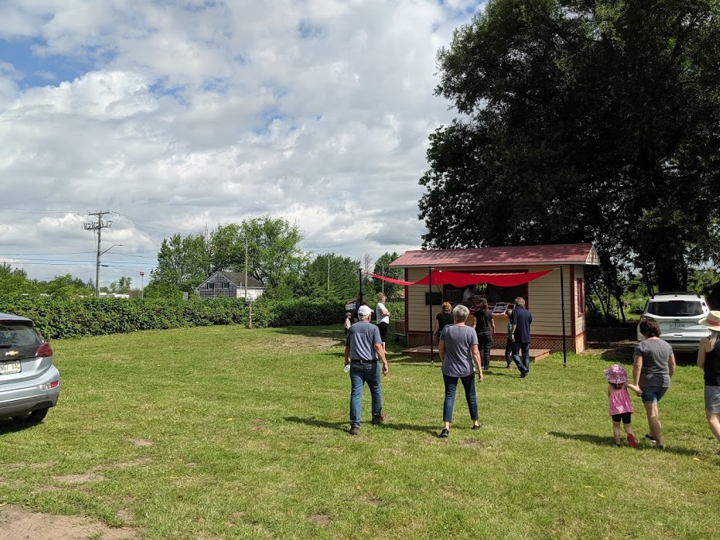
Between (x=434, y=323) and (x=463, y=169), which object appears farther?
(x=463, y=169)

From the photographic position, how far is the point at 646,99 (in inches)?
725

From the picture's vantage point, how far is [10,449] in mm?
6455

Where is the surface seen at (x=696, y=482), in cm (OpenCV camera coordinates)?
(312, 197, 540)

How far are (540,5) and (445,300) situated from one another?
36.3 ft

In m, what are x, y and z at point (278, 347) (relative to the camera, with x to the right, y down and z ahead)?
(-2.77, 2.66, 19.74)

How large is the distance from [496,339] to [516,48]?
11.6 meters

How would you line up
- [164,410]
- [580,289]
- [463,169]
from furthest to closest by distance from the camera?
1. [463,169]
2. [580,289]
3. [164,410]

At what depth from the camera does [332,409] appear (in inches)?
343

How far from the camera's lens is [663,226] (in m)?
18.0

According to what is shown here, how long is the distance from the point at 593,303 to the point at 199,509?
27.9 metres

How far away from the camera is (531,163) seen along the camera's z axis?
1961 centimetres

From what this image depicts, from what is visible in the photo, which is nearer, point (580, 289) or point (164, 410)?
point (164, 410)

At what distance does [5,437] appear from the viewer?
6983 millimetres

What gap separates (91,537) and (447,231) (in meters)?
24.0

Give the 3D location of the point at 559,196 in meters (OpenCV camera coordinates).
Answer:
(6.84, -2.51, 19.72)

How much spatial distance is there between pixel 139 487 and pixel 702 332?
13504 millimetres

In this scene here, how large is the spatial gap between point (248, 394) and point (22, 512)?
18.3 ft

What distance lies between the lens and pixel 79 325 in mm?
23363

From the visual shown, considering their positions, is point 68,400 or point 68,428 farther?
point 68,400

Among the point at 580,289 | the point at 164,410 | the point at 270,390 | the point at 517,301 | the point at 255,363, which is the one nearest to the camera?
the point at 164,410

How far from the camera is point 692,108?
18.5 m

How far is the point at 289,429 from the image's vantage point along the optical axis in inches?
295
